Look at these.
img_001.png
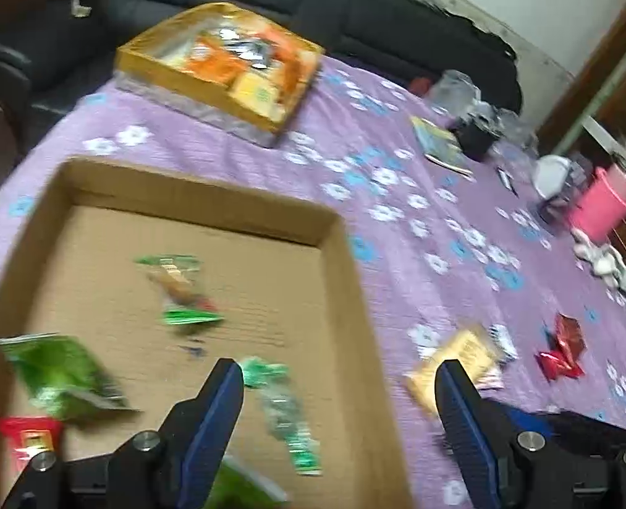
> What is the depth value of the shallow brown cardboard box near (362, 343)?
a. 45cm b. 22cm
b.
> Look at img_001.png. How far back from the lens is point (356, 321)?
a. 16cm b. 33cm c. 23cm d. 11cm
c.
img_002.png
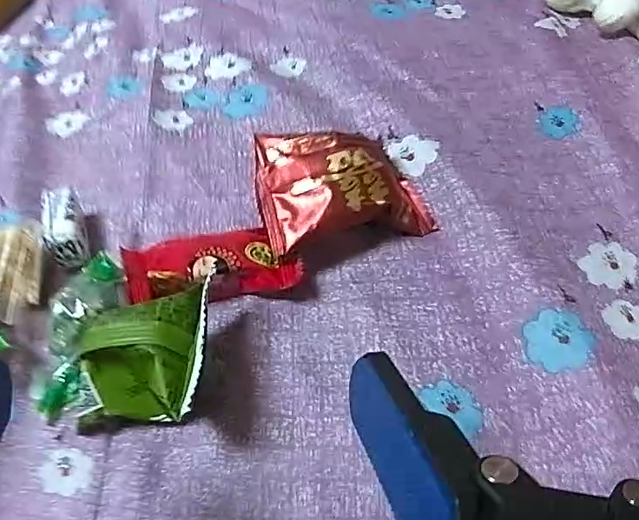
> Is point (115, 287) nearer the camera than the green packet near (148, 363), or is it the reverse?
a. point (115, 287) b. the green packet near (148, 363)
b.
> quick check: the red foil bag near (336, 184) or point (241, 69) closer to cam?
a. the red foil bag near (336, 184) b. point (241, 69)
a.
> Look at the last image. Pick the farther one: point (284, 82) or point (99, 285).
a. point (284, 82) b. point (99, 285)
a.
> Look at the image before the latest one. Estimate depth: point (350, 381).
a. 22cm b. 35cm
a.
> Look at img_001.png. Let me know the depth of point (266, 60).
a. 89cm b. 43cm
b.
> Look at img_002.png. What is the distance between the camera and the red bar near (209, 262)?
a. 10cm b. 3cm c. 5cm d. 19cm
d.
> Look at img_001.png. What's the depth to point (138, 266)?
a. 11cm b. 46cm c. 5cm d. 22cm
d.
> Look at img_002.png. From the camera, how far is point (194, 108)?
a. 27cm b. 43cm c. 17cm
a.
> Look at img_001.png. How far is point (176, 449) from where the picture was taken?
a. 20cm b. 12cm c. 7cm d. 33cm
c.
